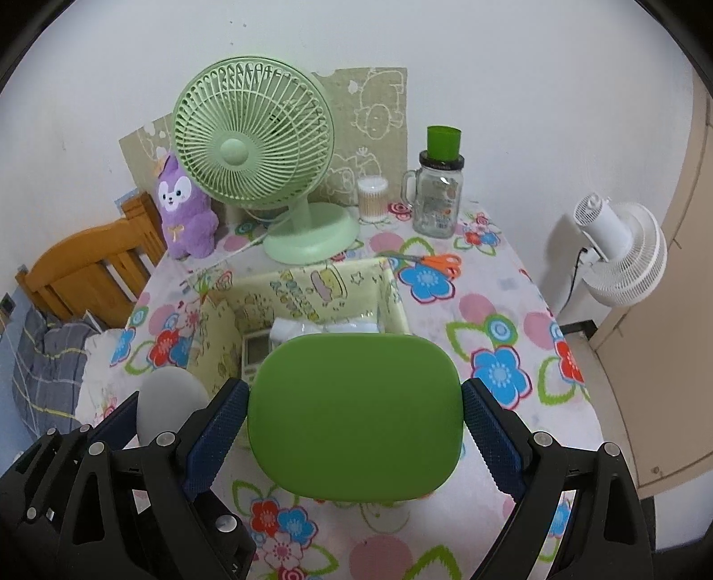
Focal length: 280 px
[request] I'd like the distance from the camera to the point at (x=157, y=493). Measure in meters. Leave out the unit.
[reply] 0.041
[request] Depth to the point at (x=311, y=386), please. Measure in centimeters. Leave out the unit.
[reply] 10.6
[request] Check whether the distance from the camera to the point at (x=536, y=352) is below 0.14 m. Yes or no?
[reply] no
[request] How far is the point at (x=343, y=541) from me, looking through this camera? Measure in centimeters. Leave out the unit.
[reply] 17.3
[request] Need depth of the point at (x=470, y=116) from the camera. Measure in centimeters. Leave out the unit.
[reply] 43.0
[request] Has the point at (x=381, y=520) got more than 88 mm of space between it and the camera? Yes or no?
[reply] yes
